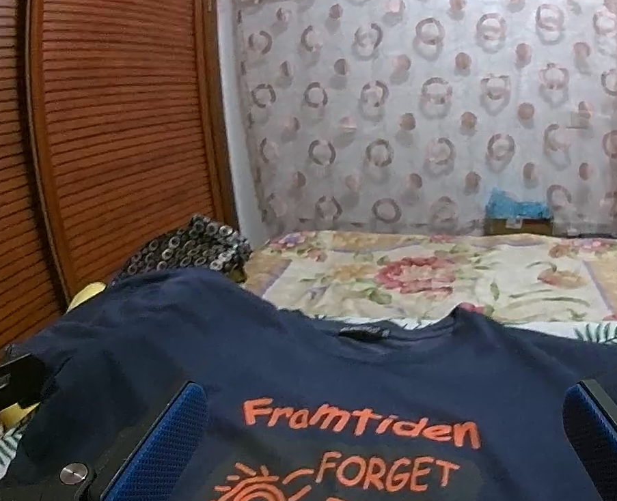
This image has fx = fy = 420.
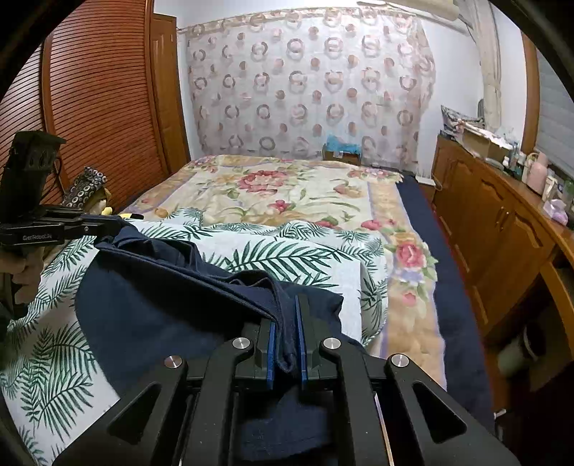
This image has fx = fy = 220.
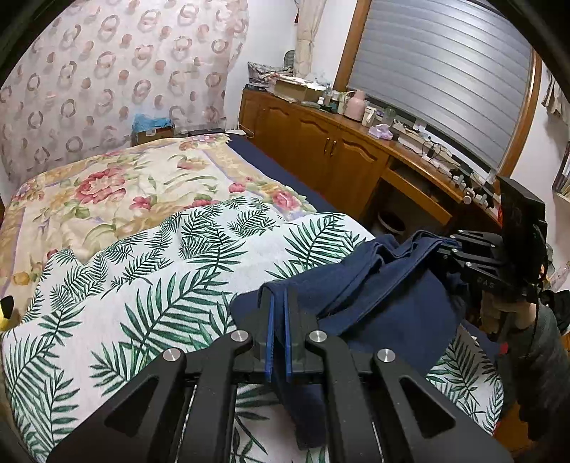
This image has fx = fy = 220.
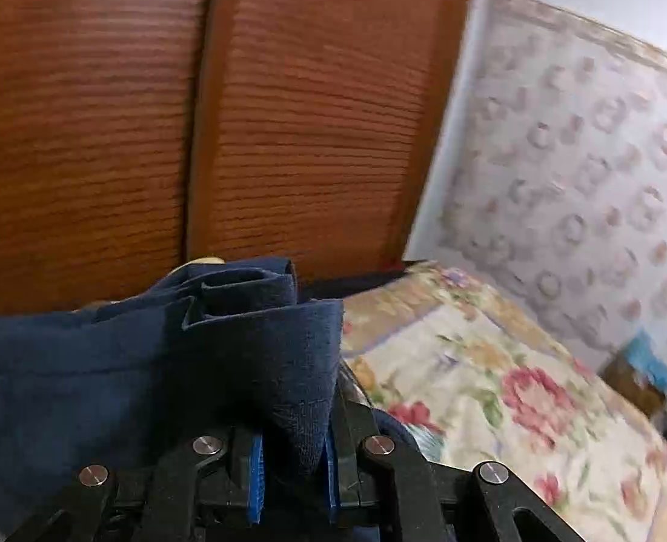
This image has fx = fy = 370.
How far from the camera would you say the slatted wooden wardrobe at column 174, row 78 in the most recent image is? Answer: 0.64 m
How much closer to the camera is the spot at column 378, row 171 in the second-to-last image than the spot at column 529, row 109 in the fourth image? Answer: 0.42 m
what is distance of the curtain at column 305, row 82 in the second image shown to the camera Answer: 1.48 m
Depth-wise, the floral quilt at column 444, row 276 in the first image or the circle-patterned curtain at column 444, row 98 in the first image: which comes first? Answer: The floral quilt
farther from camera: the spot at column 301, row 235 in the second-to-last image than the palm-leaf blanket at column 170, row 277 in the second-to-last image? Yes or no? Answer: Yes
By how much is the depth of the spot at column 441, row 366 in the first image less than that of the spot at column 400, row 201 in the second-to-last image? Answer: 1.09 m
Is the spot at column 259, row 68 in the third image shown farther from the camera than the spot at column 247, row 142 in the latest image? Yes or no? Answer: Yes
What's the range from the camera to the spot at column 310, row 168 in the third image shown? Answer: 1.49 m
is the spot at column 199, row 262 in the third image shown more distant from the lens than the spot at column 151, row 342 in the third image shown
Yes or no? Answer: Yes
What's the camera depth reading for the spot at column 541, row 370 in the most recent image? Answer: 0.94 m
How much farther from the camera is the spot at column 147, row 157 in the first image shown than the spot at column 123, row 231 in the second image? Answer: 0.95 m
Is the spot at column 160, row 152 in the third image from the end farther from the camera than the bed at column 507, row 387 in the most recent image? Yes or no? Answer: Yes
